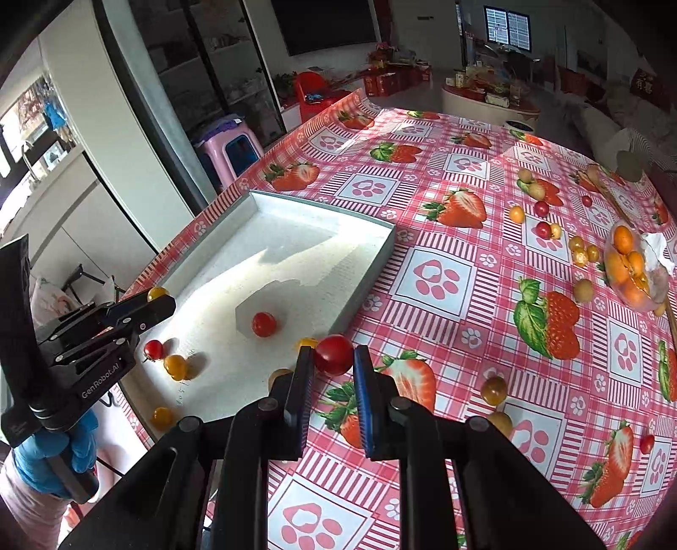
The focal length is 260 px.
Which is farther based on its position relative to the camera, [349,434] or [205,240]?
[205,240]

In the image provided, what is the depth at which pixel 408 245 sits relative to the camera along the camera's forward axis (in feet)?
0.882

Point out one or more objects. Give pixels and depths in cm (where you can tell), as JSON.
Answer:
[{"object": "clear bowl", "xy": [635, 271]}, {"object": "strawberry-print tablecloth", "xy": [457, 237], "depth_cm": 26.0}, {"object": "red cherry tomato", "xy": [333, 353], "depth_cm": 11.7}]

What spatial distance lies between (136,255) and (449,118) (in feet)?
4.784

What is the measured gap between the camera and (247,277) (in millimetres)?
277

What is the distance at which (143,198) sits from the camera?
944mm

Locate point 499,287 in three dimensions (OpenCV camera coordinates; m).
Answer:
(0.164, -0.001, 0.216)

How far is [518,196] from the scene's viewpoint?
28.5 centimetres

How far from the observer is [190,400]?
0.665 feet

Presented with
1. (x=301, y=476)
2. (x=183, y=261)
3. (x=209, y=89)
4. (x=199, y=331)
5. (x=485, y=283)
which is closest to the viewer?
(x=301, y=476)

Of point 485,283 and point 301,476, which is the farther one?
point 485,283

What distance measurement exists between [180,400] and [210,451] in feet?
0.624

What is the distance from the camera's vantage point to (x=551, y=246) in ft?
0.745

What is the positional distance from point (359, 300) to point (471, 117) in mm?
1666

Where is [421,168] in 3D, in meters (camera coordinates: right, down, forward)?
(0.138, -0.186, 0.353)

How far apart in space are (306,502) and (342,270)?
213mm

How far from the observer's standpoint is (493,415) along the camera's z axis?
14.2 cm

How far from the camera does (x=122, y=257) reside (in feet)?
3.328
